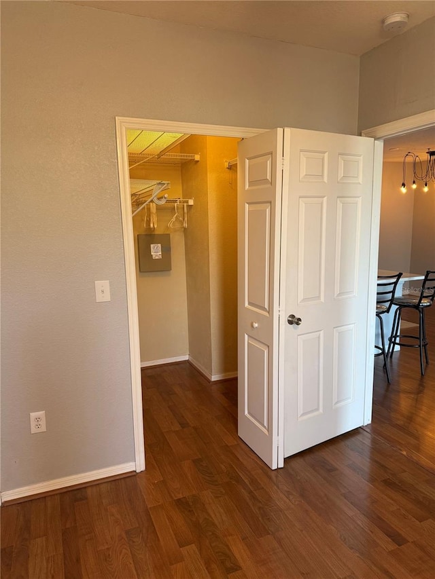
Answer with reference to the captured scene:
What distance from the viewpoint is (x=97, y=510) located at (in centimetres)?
225

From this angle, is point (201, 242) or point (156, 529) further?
point (201, 242)

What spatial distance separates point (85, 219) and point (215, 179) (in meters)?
1.80

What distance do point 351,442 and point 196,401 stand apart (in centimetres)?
137

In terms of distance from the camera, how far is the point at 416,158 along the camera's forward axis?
7.49 metres

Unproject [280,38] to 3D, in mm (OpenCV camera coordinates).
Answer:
(399, -1598, 2527)

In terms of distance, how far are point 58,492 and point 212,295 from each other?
214 centimetres

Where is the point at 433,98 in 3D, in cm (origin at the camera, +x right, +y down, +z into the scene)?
(126, -112, 233)

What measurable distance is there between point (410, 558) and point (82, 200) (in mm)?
2463

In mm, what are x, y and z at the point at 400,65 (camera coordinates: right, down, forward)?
(1162, -1423, 2523)

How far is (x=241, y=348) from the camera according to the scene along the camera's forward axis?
282cm

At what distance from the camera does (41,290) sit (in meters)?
2.24

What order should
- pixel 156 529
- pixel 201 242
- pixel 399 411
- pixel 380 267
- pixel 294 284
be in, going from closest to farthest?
1. pixel 156 529
2. pixel 294 284
3. pixel 399 411
4. pixel 201 242
5. pixel 380 267

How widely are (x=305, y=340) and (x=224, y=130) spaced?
56.6 inches

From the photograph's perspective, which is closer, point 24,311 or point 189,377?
point 24,311

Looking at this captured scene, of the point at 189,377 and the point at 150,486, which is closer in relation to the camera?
the point at 150,486

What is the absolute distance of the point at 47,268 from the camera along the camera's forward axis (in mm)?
2236

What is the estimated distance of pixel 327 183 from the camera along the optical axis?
8.23 feet

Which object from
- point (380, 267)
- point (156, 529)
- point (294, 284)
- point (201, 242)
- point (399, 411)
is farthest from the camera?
point (380, 267)

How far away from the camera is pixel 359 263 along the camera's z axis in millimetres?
2793

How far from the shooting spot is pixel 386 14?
2.23 m

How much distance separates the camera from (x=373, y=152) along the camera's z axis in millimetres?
2740

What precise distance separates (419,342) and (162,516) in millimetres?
3266
